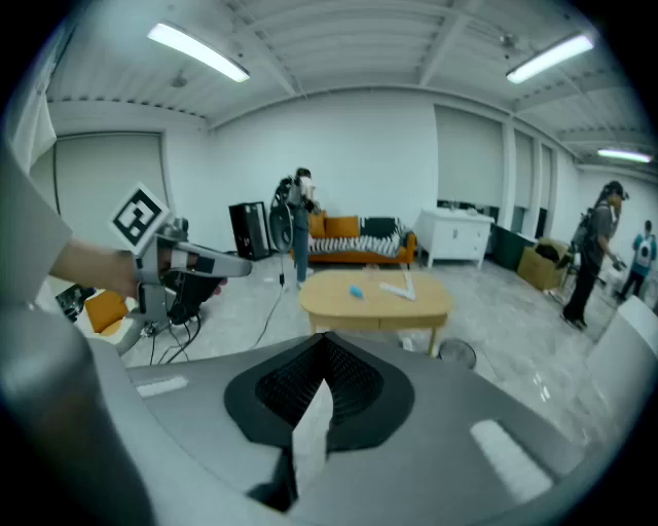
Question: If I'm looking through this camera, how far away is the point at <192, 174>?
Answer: Close to 2.111 m.

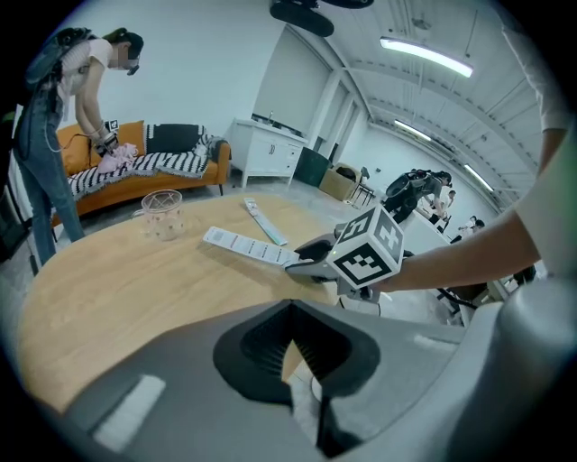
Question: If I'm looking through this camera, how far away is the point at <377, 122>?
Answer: Close to 3.614 m.

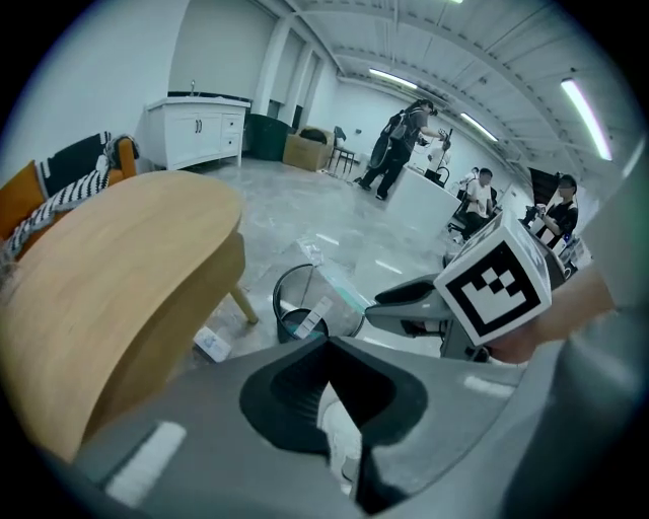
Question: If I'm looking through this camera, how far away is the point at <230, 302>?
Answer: Close to 0.542 m.

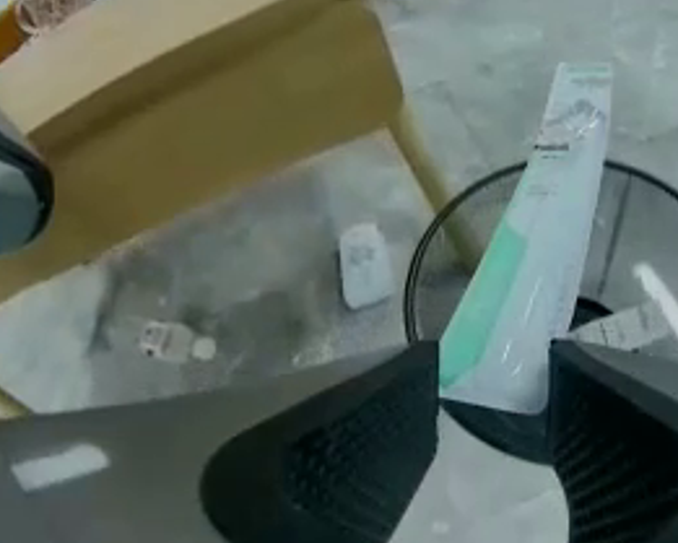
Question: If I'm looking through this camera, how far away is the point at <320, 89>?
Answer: Close to 0.276 m.

